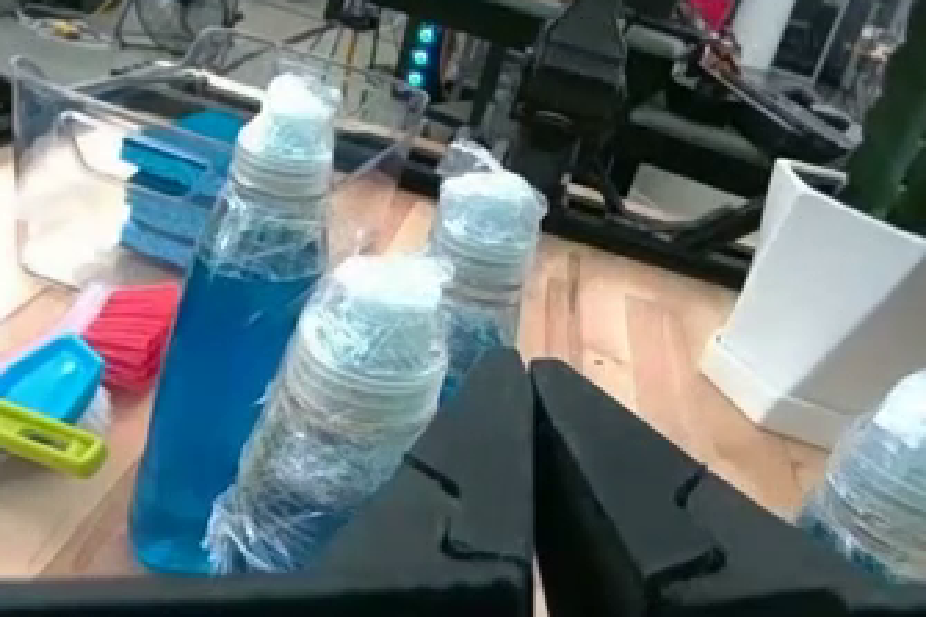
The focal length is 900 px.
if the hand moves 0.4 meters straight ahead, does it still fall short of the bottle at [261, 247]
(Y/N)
N

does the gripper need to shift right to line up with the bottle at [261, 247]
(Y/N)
N

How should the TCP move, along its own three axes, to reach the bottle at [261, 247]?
0.073 meters left / 0.045 meters down / 0.170 meters forward

